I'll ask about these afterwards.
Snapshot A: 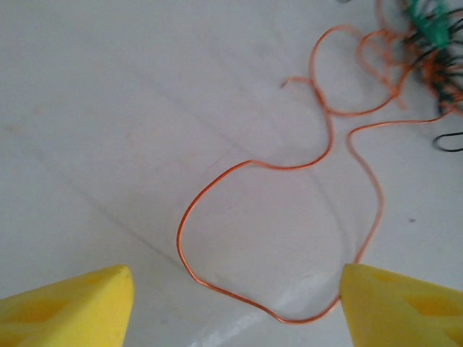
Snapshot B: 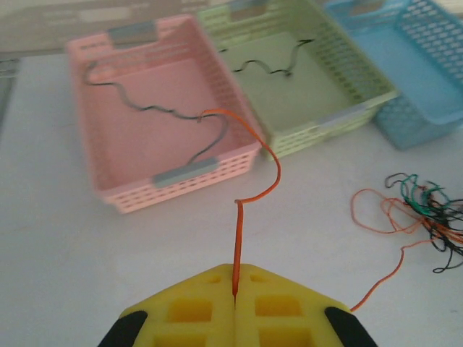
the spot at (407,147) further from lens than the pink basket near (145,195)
Yes
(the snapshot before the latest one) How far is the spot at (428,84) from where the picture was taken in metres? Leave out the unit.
0.227
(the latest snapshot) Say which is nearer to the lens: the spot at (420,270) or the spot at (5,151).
spot at (420,270)
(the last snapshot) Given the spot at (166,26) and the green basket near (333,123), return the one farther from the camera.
spot at (166,26)
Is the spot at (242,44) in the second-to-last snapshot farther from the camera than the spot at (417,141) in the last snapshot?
No
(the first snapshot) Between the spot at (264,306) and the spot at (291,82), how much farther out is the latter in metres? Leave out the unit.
0.026
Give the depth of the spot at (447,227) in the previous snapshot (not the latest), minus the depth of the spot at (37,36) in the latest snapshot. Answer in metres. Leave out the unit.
-0.326
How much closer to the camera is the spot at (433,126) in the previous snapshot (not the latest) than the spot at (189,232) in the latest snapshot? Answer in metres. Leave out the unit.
0.152
